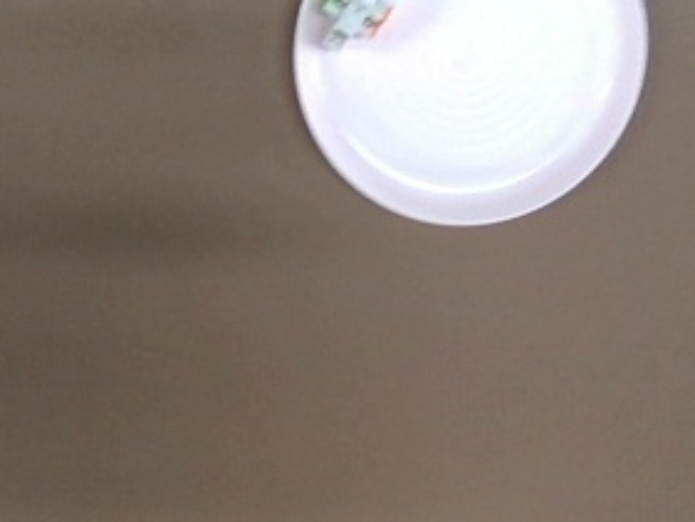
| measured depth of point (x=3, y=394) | 22.6 in |
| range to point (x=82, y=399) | 22.7 in |
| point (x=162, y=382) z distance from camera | 22.6 in |
